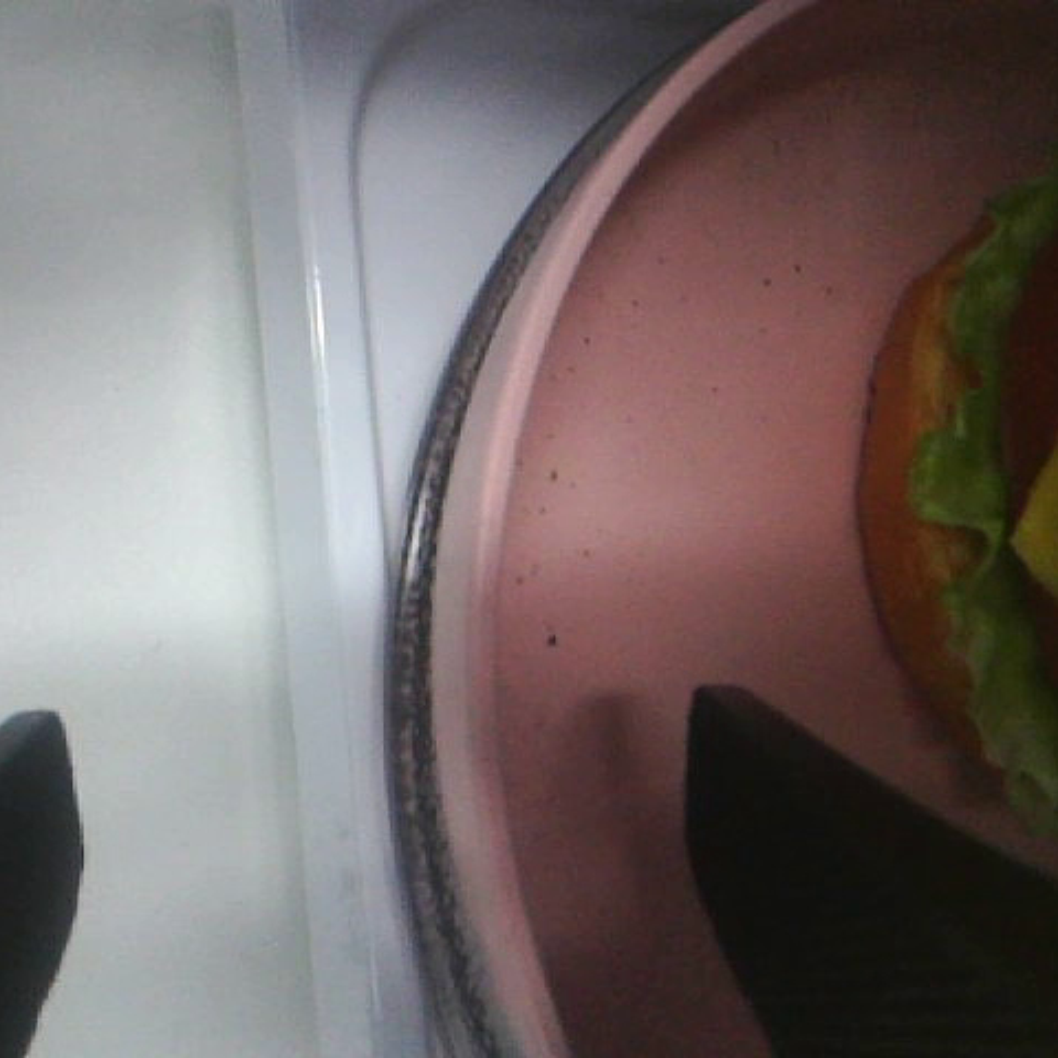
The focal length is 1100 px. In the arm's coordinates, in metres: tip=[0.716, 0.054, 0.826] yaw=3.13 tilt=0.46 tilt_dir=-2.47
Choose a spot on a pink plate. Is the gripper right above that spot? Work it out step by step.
Pink plate: at (653, 510)
Spot straight below the gripper: (189, 623)
Error right in the image ≈ 0.058 m
Error up in the image ≈ 0.025 m
Image right, in the arm's axes = (cos(yaw), sin(yaw)) = (cos(3.13), sin(3.13)) = (-1.000, 0.012)
Image up, in the arm's axes = (-sin(yaw), cos(yaw)) = (-0.012, -1.000)
Move = error right × image right + error up × image up = 0.058 × (-1.000, 0.012) + 0.025 × (-0.012, -1.000) = (-0.058, -0.024) m
Goal = tip + move = (0.716, 0.054) + (-0.058, -0.024) = (0.658, 0.030) m
Length of the move = √((-0.058)² + (-0.024)²) = 0.063 m
Lined up (within 0.02 m)? 0.063 ≥ 0.02, so no
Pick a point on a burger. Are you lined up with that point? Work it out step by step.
Burger: at (984, 510)
Spot straight below the gripper: (189, 623)
Error right in the image ≈ 0.085 m
Error up in the image ≈ 0.027 m
Image right, in the arm's axes = (cos(yaw), sin(yaw)) = (cos(3.13), sin(3.13)) = (-1.000, 0.012)
Image up, in the arm's axes = (-sin(yaw), cos(yaw)) = (-0.012, -1.000)
Move = error right × image right + error up × image up = 0.085 × (-1.000, 0.012) + 0.027 × (-0.012, -1.000) = (-0.085, -0.026) m
Goal = tip + move = (0.716, 0.054) + (-0.085, -0.026) = (0.631, 0.028) m
Length of the move = √((-0.085)² + (-0.026)²) = 0.089 m
Lined up (within 0.02 m)? 0.089 ≥ 0.02, so no
